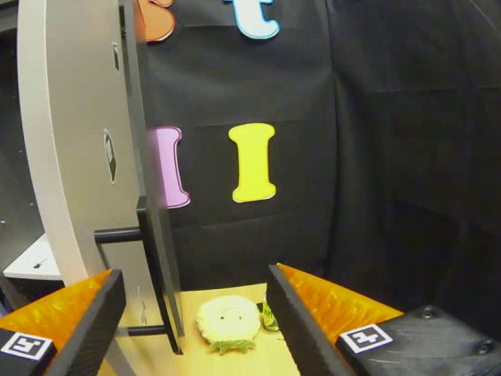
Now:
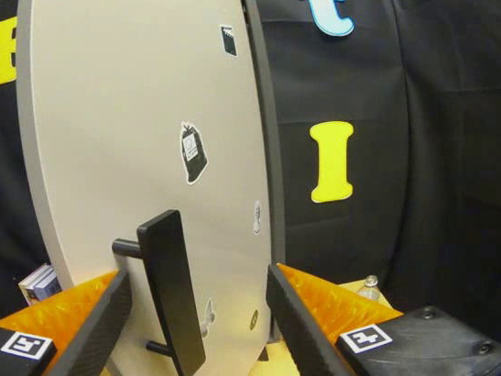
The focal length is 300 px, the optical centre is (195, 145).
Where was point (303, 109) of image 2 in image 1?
[222, 112]
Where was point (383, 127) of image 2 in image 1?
[308, 129]
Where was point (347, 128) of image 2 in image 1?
[268, 130]
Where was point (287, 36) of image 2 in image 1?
[207, 40]
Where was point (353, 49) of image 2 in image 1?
[278, 51]
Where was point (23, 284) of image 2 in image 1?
out of view
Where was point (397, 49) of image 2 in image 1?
[327, 50]
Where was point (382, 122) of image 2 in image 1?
[307, 123]
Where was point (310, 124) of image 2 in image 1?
[228, 126]
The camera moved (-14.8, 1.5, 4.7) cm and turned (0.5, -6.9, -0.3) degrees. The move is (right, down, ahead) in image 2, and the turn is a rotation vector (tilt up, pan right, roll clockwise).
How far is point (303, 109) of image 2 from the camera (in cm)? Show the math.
Same point in image 1: (222, 112)
Lens distortion: too large to triangulate
Depth by eye ≈ 95.6 cm
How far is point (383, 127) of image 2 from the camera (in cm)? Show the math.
Same point in image 1: (308, 129)
Lens distortion: too large to triangulate
Depth by eye ≈ 92.8 cm
